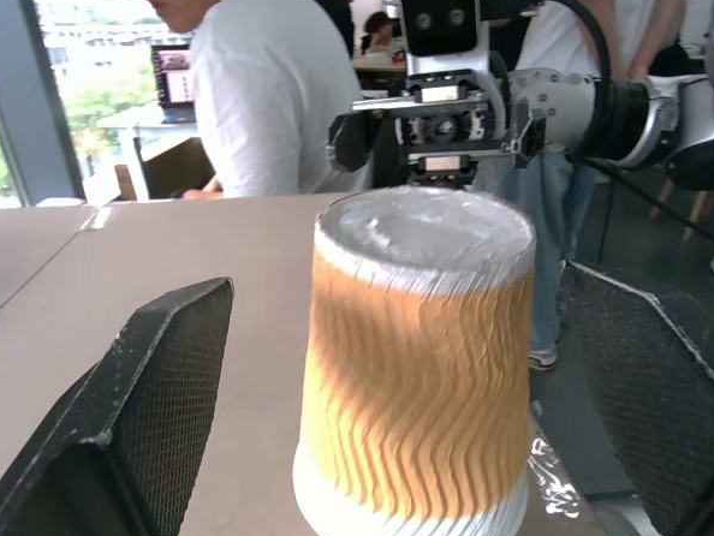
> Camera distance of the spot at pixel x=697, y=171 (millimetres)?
328 millimetres
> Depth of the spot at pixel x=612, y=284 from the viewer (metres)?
0.084 metres
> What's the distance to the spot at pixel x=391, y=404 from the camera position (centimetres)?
10.7 centimetres
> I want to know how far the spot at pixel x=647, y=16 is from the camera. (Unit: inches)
38.0 inches
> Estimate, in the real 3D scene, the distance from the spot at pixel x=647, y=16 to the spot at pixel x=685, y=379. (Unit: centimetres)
118.5 centimetres
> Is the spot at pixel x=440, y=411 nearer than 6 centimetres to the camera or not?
no
